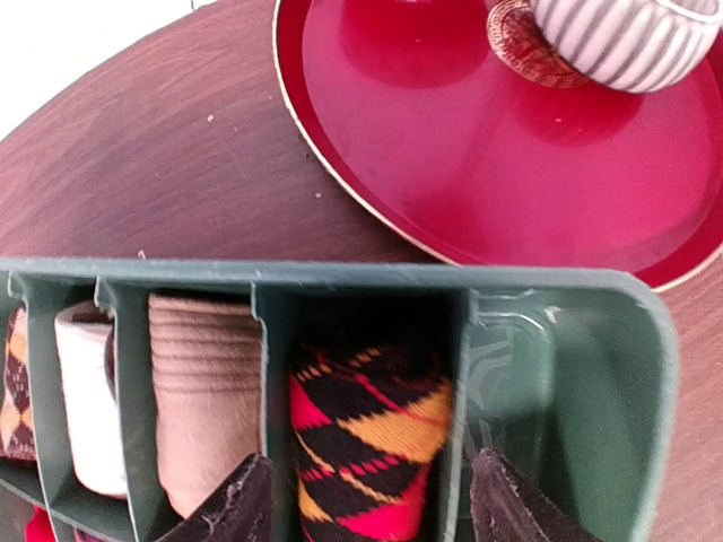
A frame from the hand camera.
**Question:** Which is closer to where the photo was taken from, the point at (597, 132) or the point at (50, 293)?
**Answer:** point at (50, 293)

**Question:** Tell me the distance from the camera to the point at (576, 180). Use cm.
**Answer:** 17.1

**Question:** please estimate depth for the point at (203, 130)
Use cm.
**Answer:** 19.3

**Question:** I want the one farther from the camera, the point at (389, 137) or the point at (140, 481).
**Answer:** point at (389, 137)

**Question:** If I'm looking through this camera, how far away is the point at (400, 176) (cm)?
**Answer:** 17.8

